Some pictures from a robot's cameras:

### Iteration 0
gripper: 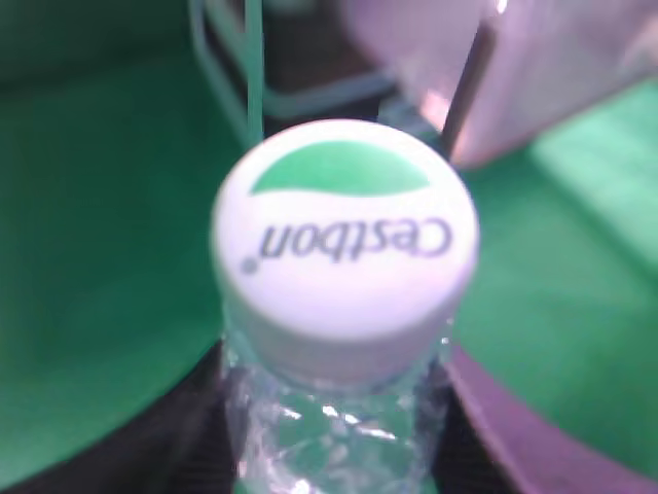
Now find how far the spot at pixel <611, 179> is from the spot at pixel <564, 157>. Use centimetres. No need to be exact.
about 5 cm

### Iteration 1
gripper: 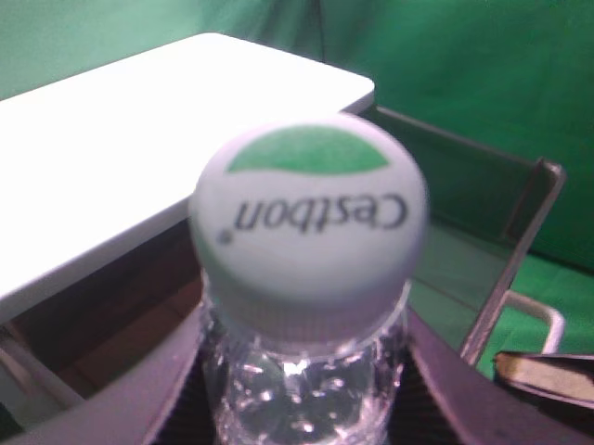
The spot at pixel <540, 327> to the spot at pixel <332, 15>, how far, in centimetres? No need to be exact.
about 50 cm
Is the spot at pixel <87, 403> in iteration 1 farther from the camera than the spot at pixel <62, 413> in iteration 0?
no
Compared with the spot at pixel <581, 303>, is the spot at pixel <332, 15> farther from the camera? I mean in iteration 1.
yes
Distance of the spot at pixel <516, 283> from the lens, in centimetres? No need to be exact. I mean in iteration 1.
about 61 cm
